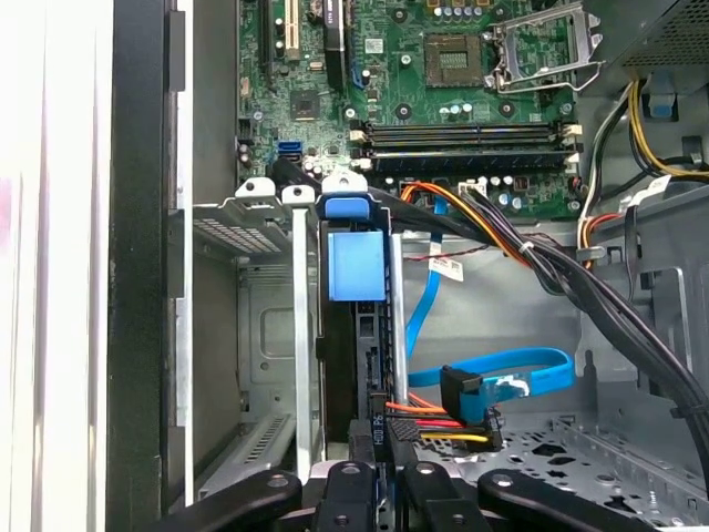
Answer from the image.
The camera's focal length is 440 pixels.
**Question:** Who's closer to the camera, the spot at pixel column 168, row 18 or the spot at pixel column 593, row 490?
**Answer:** the spot at pixel column 168, row 18

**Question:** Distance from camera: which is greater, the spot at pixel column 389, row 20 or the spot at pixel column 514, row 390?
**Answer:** the spot at pixel column 389, row 20

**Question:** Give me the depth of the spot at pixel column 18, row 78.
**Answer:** 34.0 centimetres

